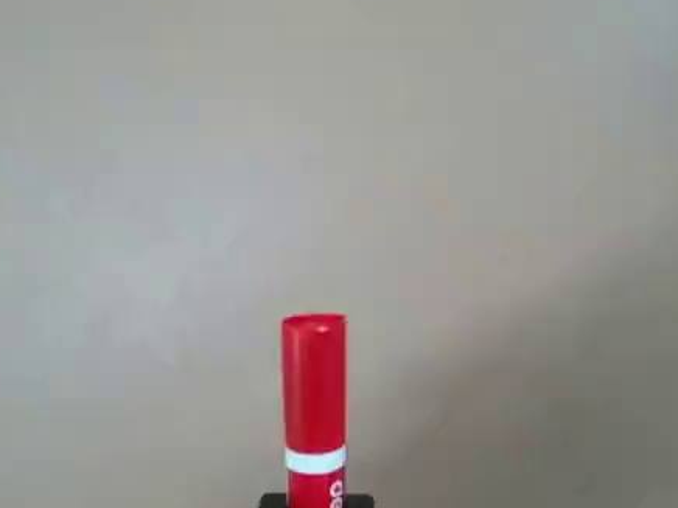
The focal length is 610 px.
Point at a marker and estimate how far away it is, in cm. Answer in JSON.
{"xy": [311, 337], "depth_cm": 13.2}
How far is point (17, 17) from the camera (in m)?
0.407
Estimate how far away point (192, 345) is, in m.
0.422
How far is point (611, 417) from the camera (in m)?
0.426
